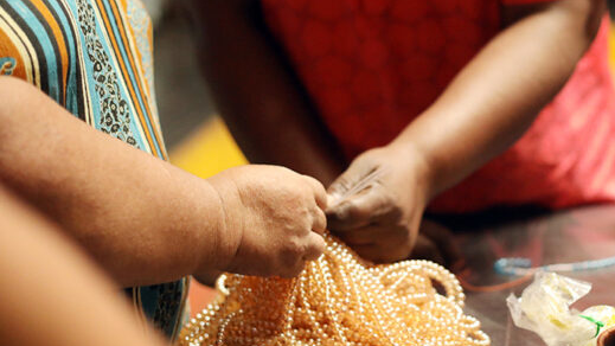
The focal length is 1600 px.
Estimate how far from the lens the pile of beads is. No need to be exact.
4 ft
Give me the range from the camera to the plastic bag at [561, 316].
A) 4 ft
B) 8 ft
A
